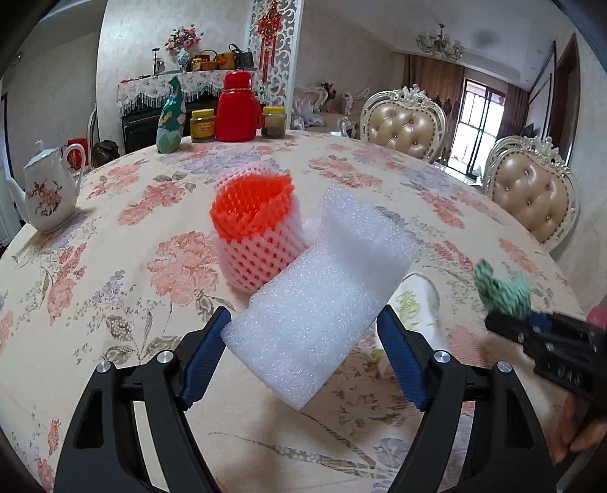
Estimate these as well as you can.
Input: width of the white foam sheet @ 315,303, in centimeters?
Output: Somewhere near 4.9 cm.
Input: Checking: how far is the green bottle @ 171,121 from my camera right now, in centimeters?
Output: It's roughly 51.8 cm from the lens.
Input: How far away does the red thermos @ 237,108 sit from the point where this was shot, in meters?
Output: That's 0.603 m.
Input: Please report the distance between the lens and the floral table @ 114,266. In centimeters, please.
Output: Somewhere near 20.6 cm.
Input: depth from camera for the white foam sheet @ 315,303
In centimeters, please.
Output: The white foam sheet @ 315,303 sits about 10.3 cm away.
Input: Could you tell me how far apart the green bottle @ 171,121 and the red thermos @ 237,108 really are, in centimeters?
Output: Roughly 20.8 cm.
